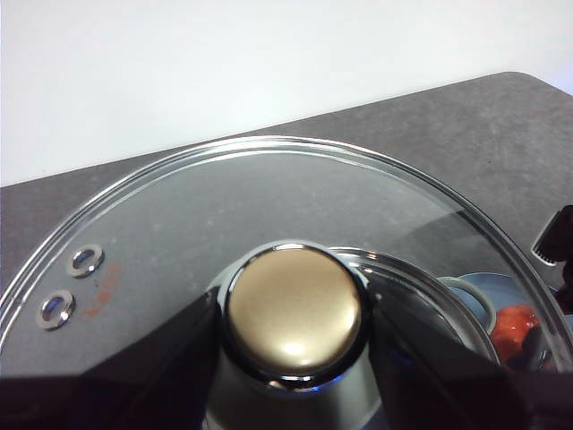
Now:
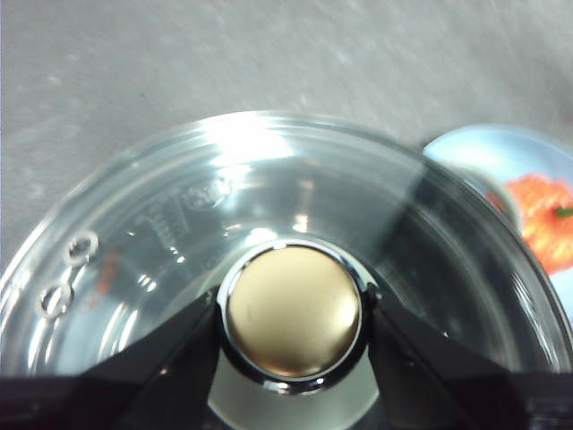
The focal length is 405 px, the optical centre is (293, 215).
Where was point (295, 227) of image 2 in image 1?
hidden
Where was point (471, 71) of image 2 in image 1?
hidden
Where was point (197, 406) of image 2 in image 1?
on the gripper
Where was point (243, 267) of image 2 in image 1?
moved
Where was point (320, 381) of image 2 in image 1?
moved
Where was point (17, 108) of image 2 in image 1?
[187, 236]
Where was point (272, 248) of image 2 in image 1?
moved
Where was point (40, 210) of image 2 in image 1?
hidden
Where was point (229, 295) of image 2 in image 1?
moved
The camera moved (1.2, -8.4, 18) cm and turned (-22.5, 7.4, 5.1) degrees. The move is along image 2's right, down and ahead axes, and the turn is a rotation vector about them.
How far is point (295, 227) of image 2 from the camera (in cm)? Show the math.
Same point in image 1: hidden, so can't triangulate
Depth ≈ 23.7 cm
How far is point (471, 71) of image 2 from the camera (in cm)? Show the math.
Same point in image 1: hidden, so can't triangulate
Depth ≈ 44.2 cm
